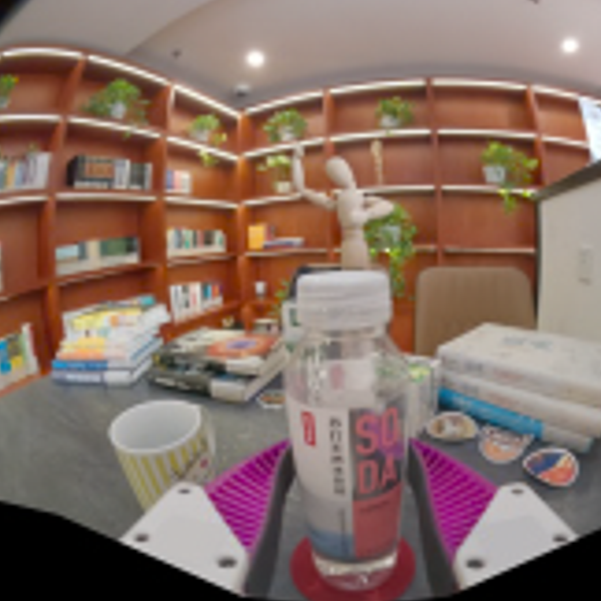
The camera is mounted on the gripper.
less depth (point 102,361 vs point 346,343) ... Point 346,343.
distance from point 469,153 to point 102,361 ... 245 cm.
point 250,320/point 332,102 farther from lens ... Point 250,320.
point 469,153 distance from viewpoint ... 196 cm.
